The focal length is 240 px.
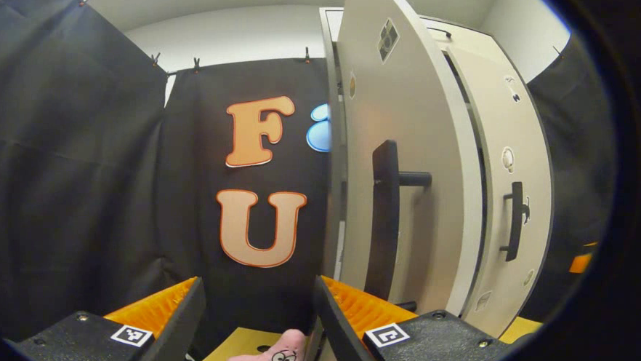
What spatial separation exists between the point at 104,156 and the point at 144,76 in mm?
446

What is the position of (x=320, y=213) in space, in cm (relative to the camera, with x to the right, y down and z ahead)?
(0.2, 12.7, 78.8)

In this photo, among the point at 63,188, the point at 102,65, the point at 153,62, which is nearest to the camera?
the point at 63,188

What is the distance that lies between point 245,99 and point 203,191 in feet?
1.463

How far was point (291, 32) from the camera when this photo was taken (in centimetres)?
163.3

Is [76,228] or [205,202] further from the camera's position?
[205,202]

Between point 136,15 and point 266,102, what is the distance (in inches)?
91.96

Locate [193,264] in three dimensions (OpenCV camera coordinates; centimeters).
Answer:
(-44.6, 36.7, 71.6)

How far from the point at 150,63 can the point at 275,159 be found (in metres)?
0.714

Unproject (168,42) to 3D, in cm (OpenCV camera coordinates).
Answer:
(-133.3, -149.7, 147.4)

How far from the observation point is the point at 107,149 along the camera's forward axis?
0.458 meters

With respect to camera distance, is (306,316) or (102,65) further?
(306,316)

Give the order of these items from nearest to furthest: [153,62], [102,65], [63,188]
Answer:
1. [63,188]
2. [102,65]
3. [153,62]

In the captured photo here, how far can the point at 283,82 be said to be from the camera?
0.862 m

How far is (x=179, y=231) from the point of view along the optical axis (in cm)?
70.7

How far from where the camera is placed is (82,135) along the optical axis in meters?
0.352

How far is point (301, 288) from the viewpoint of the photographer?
767 mm

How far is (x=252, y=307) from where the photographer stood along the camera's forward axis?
753 millimetres

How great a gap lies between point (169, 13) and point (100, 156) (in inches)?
91.96

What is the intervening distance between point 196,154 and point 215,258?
1.490 ft

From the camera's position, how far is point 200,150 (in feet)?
2.560

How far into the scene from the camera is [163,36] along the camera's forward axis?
1.478m
